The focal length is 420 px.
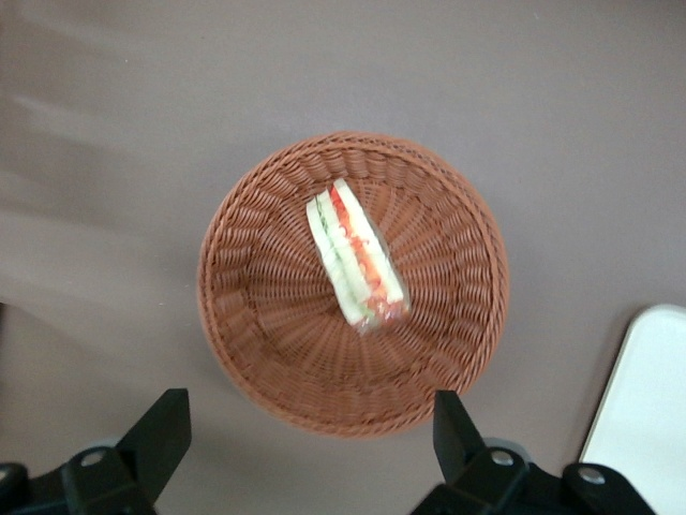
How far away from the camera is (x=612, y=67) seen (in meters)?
0.411

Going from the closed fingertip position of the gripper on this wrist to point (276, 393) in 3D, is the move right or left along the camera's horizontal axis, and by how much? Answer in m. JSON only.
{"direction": "left", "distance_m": 0.059}

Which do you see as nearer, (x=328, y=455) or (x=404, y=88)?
(x=404, y=88)

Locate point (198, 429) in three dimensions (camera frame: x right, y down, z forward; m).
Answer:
(-0.167, 0.189, 0.471)

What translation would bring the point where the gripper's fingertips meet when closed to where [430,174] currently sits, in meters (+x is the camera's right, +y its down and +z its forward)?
(0.088, -0.133, 0.212)

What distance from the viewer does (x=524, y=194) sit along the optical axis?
0.429 metres

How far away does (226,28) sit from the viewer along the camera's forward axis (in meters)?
0.415

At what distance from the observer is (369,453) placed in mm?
470

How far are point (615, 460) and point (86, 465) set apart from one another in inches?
21.30

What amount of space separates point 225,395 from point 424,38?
0.432 metres

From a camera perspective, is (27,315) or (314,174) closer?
(314,174)

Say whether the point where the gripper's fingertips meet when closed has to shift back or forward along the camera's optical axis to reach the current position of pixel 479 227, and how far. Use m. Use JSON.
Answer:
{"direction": "forward", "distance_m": 0.217}

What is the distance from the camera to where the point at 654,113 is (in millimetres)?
416

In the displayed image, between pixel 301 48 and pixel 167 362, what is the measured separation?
36.3cm

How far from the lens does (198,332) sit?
45.6 cm

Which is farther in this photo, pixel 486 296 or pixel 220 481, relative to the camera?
pixel 220 481

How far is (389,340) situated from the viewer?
440mm

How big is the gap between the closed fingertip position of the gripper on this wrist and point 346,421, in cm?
27.4

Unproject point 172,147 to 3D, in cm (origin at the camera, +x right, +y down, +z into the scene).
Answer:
(-18.1, -12.0, 43.1)

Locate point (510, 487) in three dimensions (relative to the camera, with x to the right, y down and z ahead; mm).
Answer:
(37, 50, 93)

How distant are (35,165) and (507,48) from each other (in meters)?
0.502

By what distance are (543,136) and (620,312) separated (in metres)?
0.205

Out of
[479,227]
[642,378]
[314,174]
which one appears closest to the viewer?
[479,227]

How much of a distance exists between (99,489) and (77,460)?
0.048ft

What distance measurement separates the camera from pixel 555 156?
0.423 meters

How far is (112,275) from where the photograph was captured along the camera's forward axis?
0.450 metres

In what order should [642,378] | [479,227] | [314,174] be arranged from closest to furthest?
[479,227], [314,174], [642,378]
